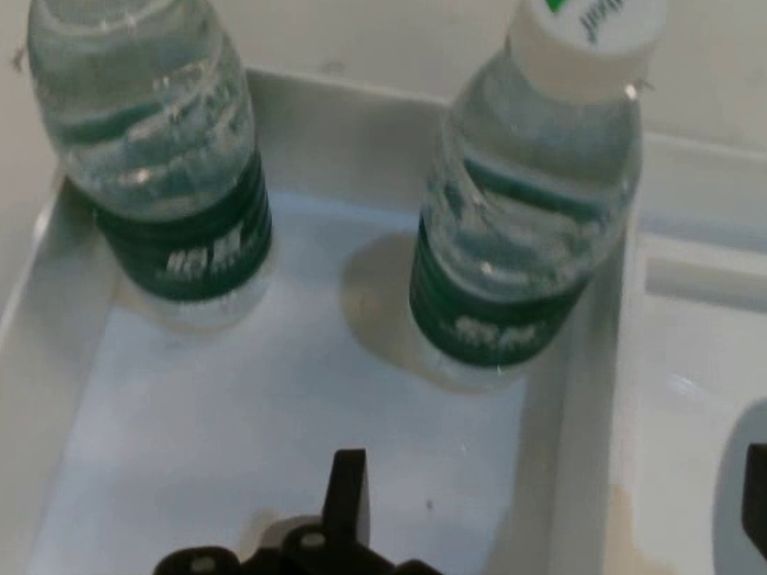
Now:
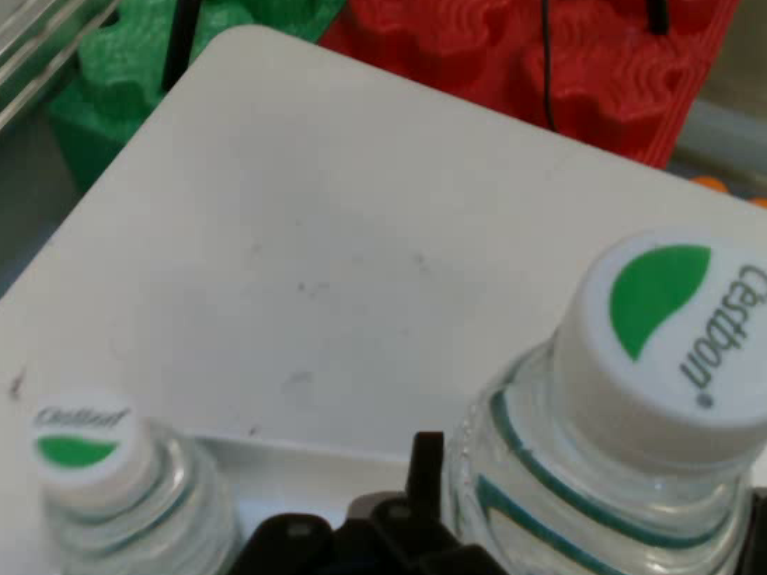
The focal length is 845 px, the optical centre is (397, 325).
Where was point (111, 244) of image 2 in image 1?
out of view
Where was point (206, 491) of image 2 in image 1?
[224, 56]
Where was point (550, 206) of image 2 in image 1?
out of view
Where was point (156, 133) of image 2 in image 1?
out of view
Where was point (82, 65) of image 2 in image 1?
out of view
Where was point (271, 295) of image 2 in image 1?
out of view
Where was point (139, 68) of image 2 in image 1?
out of view
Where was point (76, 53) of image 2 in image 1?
out of view
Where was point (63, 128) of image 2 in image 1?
out of view
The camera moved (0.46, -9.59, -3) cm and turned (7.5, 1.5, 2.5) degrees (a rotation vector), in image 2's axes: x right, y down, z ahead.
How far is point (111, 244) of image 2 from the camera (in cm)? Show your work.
In image 1: out of view, so can't triangulate
Estimated depth ≈ 49.4 cm
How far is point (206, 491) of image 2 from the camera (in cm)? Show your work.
In image 1: (224, 56)
Lens distortion: small
With the camera's turn undone = (224, 56) rotated by (-7.5, -1.5, -2.5) degrees = (198, 180)
Disparity in y = 180 - 491 = -311 px
Pixels from centre = 180 - 325 = -145 px
Depth = (focal length × move down - pixels from centre × move ahead) / disparity = (845 × (-9.59) - (-145) × (-3)) / (-311) = (-8103.55 - 435) / (-311) = -8538.55 / (-311) = 27.5 cm
